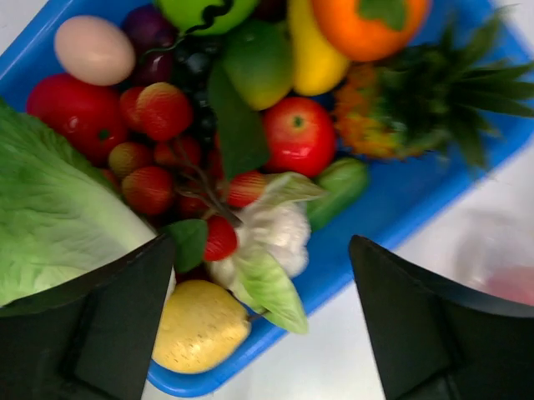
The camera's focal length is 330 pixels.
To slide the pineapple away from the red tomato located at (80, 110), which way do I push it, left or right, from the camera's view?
right

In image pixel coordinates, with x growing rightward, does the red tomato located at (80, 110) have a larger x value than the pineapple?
no

